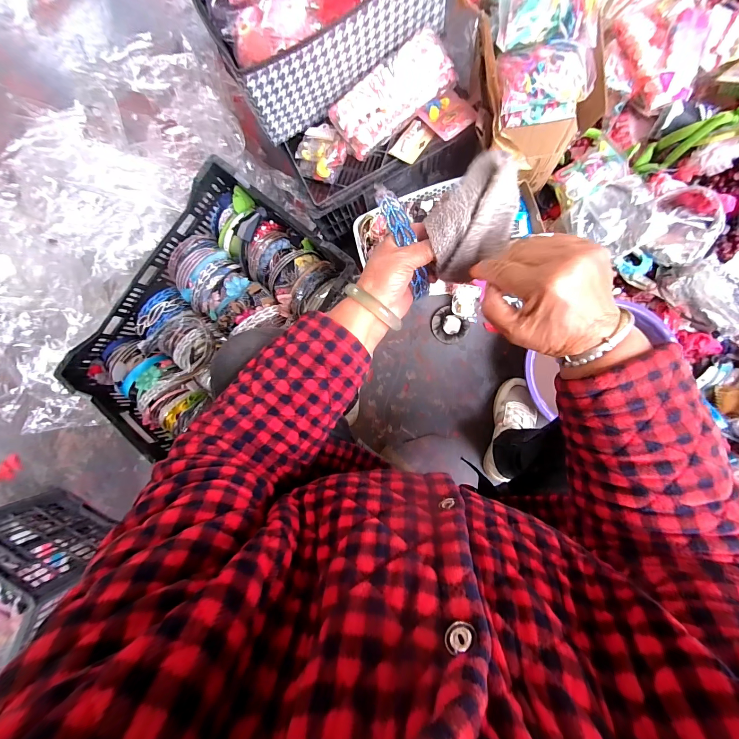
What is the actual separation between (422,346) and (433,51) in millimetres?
567

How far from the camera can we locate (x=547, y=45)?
1.627 ft

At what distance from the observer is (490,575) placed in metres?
0.20

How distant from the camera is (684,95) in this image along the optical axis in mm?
662

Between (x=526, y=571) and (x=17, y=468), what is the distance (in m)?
1.56

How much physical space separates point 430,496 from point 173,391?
27.18 inches

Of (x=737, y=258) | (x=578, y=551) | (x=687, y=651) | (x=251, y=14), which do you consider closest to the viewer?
(x=687, y=651)

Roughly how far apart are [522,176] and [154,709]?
848 mm

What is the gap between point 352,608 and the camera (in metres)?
0.16

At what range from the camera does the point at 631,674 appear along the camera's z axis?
0.527ft

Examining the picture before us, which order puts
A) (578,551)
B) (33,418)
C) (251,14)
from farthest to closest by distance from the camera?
1. (33,418)
2. (251,14)
3. (578,551)

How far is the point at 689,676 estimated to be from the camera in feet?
0.49

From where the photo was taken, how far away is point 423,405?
80.4 centimetres

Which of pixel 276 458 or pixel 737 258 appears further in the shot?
pixel 737 258

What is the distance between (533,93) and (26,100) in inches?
53.41

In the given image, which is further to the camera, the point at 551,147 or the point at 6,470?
the point at 6,470

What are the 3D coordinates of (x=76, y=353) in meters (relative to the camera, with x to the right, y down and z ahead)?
(-0.673, -0.036, 0.717)

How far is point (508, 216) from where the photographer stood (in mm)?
298

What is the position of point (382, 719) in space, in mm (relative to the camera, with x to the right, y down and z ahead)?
(5, 141, 126)

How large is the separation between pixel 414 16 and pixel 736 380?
945 millimetres

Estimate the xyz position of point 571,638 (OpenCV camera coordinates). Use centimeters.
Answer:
(11.6, 15.4, 17.9)

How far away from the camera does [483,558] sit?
0.689 feet

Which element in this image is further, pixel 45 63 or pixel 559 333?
pixel 45 63
